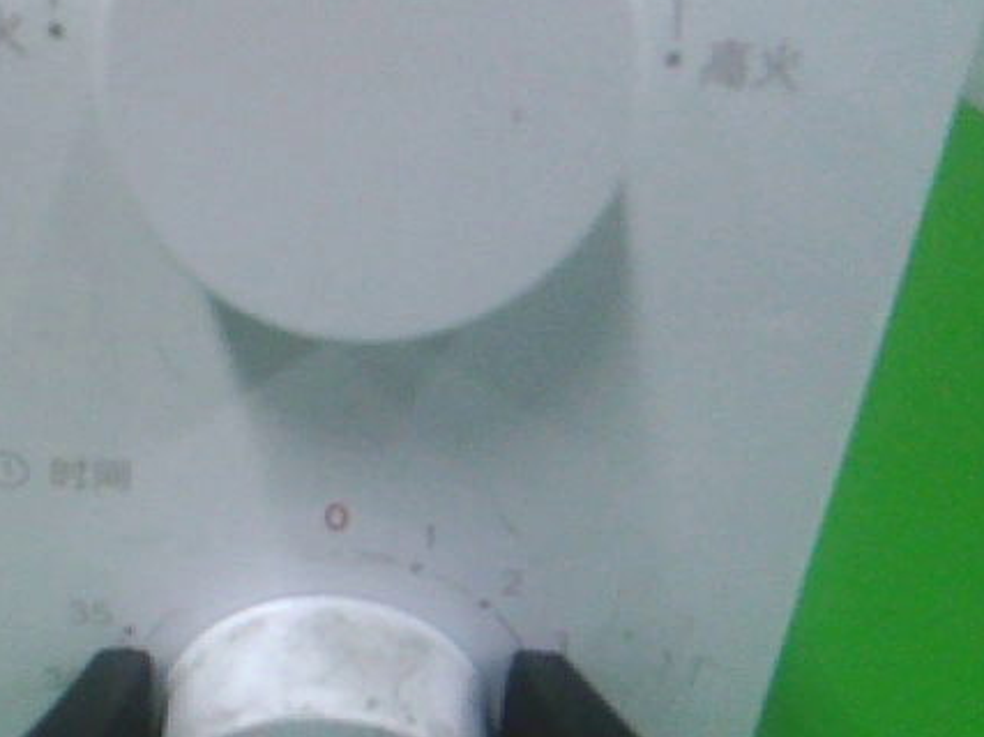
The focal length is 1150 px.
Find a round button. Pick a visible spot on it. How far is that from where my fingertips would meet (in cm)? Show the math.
Where the fingertips would meet: pixel (328, 736), depth ≈ 12.0 cm
Round button: pixel (367, 120), depth ≈ 7.7 cm
Forward = object depth - fingertip depth = 7.7 - 12.0 = -4.3 cm
Right of the fingertips ≈ 0.3 cm
Down from the fingertips ≈ -5.2 cm
Distance = √(forward² + right² + down²) = √((-4.3)² + 0.3² + (-5.2)²) = 6.8 cm
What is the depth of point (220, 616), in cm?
11.7
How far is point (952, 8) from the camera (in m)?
0.09
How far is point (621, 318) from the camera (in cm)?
10.0
